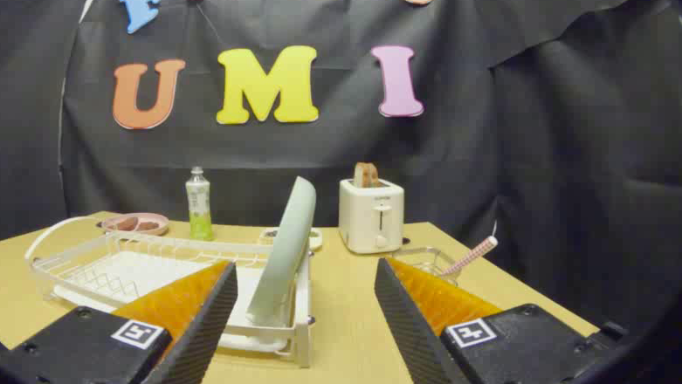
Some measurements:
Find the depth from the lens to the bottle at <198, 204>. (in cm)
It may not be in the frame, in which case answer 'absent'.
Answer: 63.3 cm
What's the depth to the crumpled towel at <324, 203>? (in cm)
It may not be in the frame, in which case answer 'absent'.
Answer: absent
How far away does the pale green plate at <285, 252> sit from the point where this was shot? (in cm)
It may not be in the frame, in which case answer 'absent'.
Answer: 23.5 cm
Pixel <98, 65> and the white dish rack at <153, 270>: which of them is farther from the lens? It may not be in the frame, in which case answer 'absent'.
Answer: Pixel <98, 65>
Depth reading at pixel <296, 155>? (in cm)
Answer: 89.3 cm
